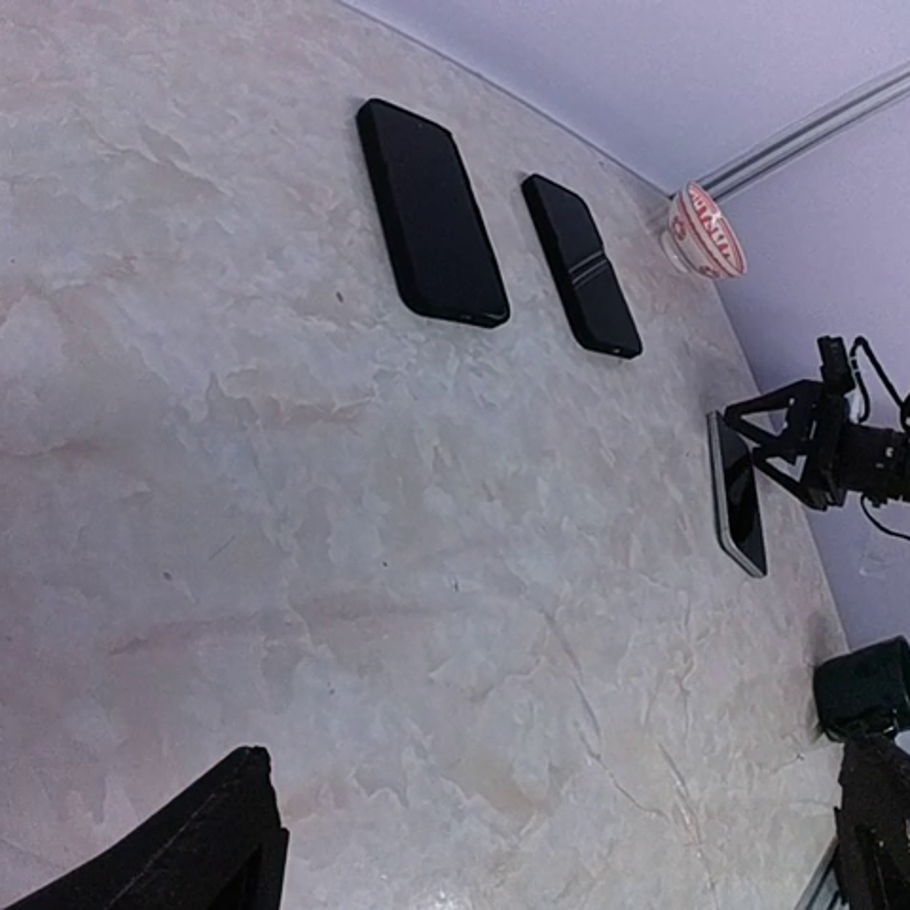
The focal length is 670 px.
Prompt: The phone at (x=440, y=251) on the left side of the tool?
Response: Yes

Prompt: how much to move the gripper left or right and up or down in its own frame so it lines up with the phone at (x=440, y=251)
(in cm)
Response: 5.8cm left, 3.4cm up

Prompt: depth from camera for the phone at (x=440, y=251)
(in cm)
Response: ~34.5cm

